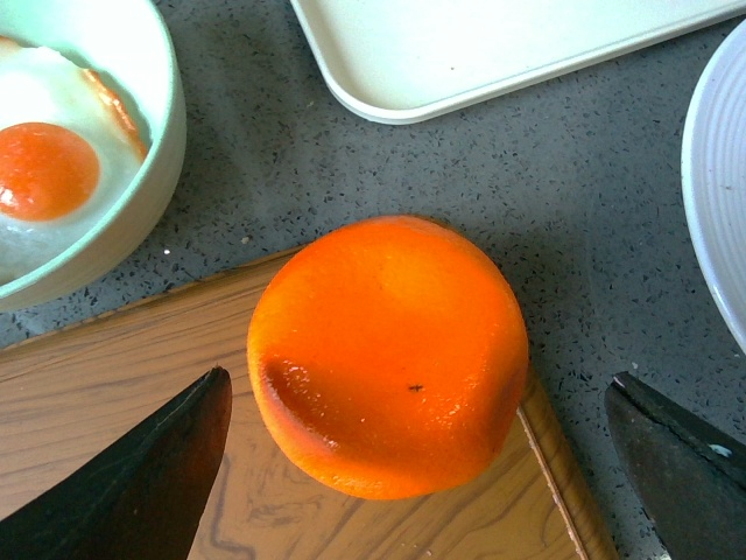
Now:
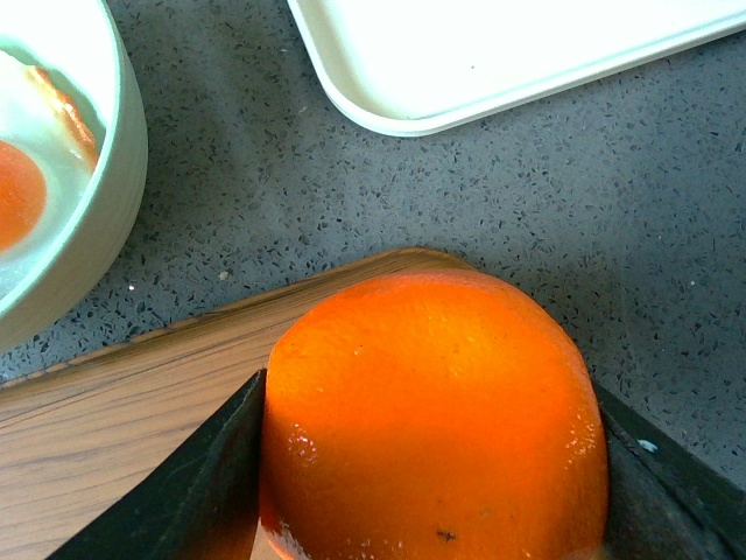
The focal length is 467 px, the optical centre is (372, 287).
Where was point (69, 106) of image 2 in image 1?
[116, 101]
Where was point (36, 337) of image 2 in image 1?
[87, 293]
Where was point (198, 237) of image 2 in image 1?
[223, 209]
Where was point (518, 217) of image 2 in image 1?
[492, 190]
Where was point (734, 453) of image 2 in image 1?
[677, 381]
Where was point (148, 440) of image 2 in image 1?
[186, 369]
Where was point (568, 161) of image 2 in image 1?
[534, 144]
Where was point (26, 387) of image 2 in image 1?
[83, 328]
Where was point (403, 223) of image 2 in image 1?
[396, 196]
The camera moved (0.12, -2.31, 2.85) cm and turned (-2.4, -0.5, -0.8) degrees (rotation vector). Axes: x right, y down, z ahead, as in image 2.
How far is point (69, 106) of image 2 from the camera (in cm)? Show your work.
Match in image 1: (116, 101)
Lens distortion: small
Without the rotation = (116, 101) rotated by (2.4, 0.5, 0.8) degrees = (120, 75)
Parallax in x = 120 - 69 = 51 px
Pixels from centre = 120 - 372 = -252 px
Depth = (focal length * move right - pixels from centre * move ahead) / parallax = (467 * 0.12 - (-252) * 2.85) / 51 = (56.04 - (-718.2)) / 51 = 774.24 / 51 = 15.2 cm
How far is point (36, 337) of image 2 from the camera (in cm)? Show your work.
Match in image 1: (87, 293)
Lens distortion: small
Without the rotation = (87, 293) rotated by (2.4, 0.5, 0.8) degrees = (92, 270)
Parallax in y = 270 - 337 = -67 px
Pixels from centre = 270 - 287 = -17 px
Depth = (focal length * move down - pixels from centre * move ahead) / parallax = (467 * (-2.31) - (-17) * 2.85) / (-67) = (-1078.77 - (-48.45)) / (-67) = -1030.32 / (-67) = 15.4 cm
